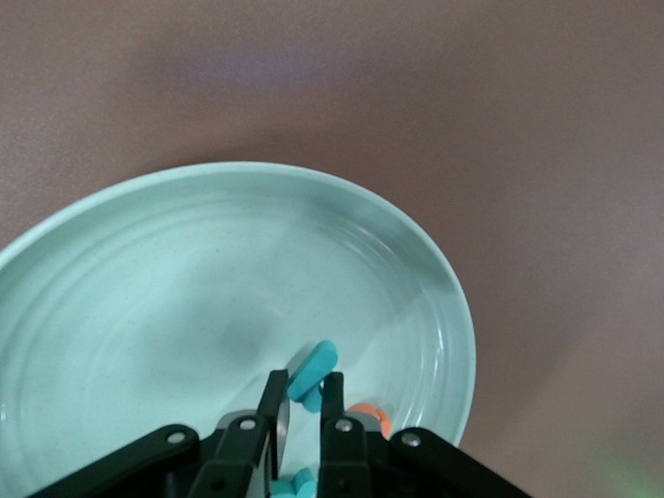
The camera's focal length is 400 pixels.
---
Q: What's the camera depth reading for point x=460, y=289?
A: I'd estimate 15.8 cm.
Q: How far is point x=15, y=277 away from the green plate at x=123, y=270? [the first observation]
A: Roughly 3.0 cm in a straight line.
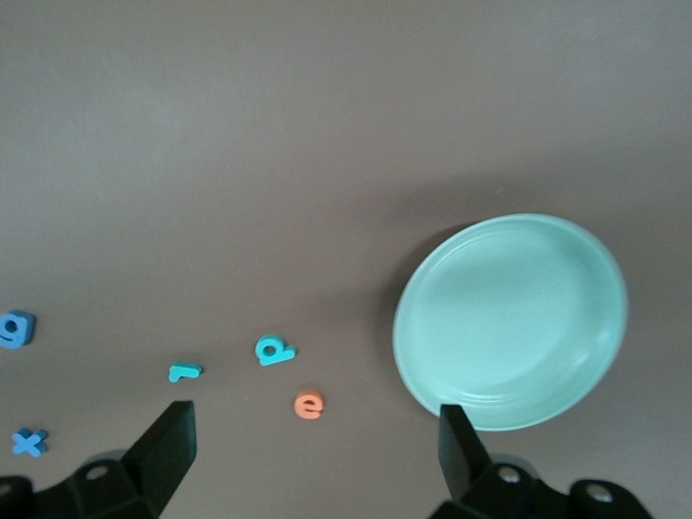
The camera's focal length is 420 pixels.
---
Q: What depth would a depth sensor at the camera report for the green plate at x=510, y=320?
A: Approximately 37.5 cm.
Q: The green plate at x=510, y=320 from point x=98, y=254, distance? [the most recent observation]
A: Close to 36.0 cm.
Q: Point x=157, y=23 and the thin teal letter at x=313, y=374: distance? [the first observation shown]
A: About 13.0 cm.
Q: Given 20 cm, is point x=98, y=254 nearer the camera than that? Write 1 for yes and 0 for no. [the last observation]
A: 0
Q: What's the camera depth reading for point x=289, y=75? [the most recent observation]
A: The depth is 31.7 cm.
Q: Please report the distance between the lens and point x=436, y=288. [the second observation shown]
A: Close to 36.4 cm.
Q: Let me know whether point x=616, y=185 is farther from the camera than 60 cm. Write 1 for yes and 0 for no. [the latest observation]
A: 0
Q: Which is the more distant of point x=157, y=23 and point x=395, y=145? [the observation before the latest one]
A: I'd go with point x=395, y=145.
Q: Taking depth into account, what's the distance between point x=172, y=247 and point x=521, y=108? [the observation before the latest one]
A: Approximately 15.7 cm.
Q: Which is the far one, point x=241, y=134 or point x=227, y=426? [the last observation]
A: Point x=227, y=426, I'd say.
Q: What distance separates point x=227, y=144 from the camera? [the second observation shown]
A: Estimated at 32.9 cm.
